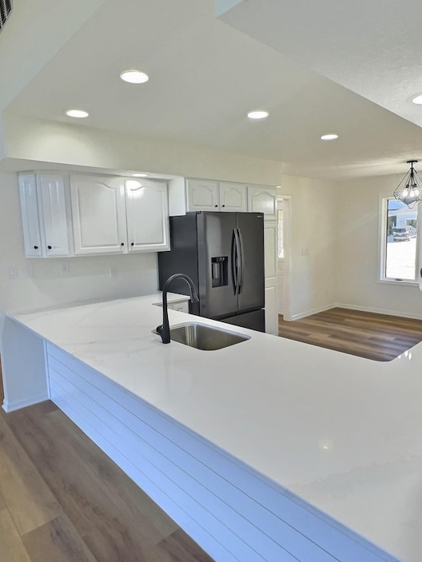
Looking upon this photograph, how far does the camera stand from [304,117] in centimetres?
251

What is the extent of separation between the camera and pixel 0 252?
288 cm

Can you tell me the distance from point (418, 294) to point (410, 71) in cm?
508

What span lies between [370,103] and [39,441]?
10.9 feet

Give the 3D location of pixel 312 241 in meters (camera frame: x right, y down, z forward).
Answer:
(1.78, -0.69, 6.10)

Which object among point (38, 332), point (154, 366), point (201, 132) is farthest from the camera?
point (201, 132)

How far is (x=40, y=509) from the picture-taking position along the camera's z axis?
2.09 metres

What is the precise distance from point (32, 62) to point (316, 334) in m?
4.46

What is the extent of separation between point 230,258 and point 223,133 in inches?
46.3

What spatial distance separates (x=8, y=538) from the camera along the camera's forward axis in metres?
1.91

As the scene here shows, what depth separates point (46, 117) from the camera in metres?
2.48

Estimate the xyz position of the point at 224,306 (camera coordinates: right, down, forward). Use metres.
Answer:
(0.14, 0.25, 3.51)

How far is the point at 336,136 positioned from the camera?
120 inches

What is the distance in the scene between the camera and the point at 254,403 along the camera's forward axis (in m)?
1.29

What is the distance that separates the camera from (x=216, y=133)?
2923 millimetres

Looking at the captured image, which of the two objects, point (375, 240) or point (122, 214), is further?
point (375, 240)

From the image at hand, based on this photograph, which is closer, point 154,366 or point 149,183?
point 154,366

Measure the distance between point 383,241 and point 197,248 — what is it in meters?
4.04

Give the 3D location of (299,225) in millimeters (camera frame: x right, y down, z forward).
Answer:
(1465, -914, 5779)

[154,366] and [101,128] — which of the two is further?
[101,128]

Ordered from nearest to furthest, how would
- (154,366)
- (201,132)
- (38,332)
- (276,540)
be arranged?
(276,540), (154,366), (38,332), (201,132)

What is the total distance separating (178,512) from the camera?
72.1 inches

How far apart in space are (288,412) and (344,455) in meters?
0.27
